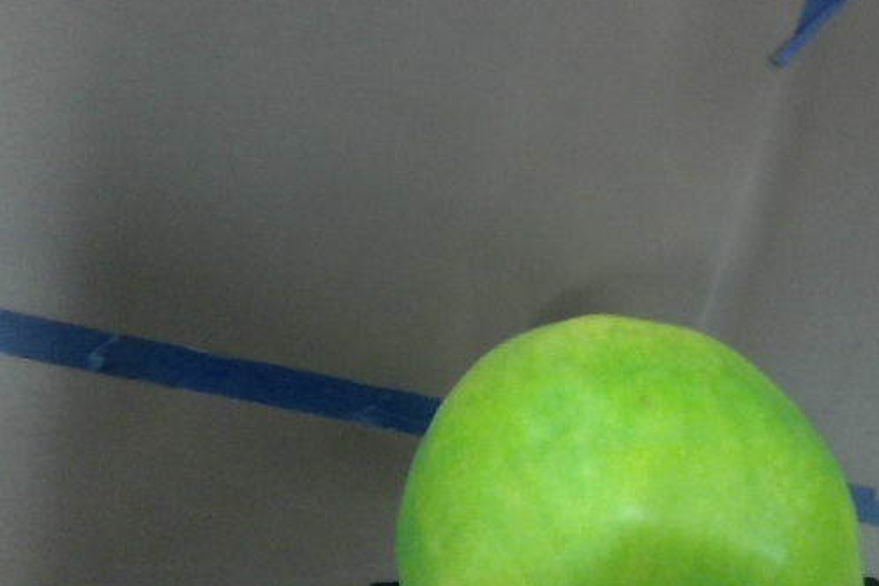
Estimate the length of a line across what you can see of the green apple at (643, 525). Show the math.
Physical span: about 7.2 cm
Edge pixels: (398, 525), (856, 525)
Span in pixels = 856 - 398 = 458 px
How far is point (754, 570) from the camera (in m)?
0.11
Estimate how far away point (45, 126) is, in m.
0.17
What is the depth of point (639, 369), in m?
0.12
